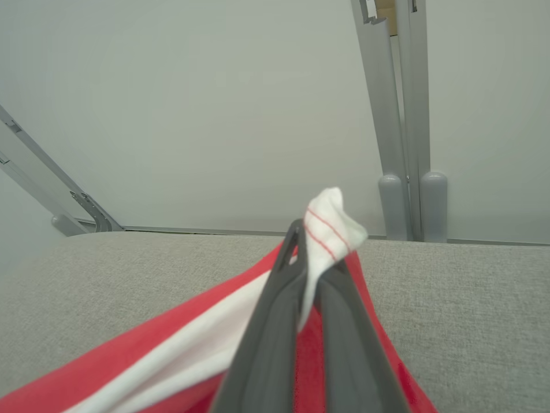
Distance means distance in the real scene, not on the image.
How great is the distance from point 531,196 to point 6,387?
0.65 meters

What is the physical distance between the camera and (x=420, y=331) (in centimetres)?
17.2

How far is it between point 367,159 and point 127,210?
2.377 ft

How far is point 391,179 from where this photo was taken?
46.3cm

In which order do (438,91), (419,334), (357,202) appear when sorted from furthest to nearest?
(357,202), (438,91), (419,334)

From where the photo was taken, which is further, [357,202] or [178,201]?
[178,201]

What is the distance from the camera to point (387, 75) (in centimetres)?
36.2

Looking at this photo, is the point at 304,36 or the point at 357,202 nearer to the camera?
the point at 304,36

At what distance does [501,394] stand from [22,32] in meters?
0.84

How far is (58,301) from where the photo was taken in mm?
333

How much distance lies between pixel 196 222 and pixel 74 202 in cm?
47.5

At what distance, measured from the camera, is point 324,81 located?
0.40 meters

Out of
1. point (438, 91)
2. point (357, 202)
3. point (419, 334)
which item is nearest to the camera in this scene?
point (419, 334)

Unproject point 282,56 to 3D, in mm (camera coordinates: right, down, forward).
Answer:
(11, -211, 399)

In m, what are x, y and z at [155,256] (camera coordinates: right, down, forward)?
(-0.137, 0.058, 0.340)

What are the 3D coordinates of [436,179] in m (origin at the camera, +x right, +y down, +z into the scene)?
(0.256, -0.042, 0.432)

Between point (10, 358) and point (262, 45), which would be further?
point (262, 45)

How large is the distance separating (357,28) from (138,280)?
1.271 ft

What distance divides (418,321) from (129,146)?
0.68 meters

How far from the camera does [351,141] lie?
0.45 m

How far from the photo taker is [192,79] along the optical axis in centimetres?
48.3

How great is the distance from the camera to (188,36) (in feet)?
1.42

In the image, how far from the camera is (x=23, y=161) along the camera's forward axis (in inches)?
34.22
